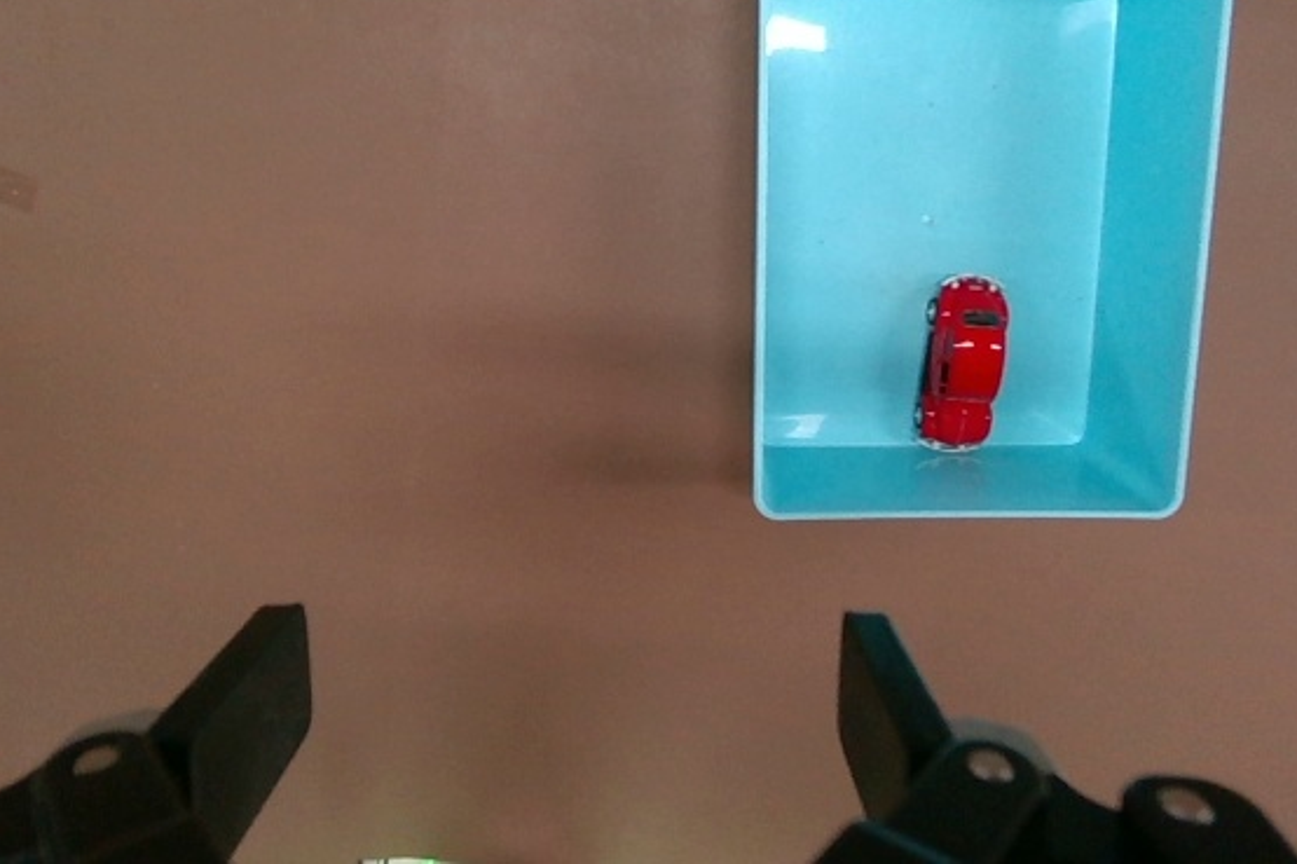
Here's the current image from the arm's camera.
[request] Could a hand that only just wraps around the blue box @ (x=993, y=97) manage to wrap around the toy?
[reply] Yes
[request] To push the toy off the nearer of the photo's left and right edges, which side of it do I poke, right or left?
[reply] Left
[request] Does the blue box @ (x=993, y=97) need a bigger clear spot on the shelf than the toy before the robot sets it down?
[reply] Yes
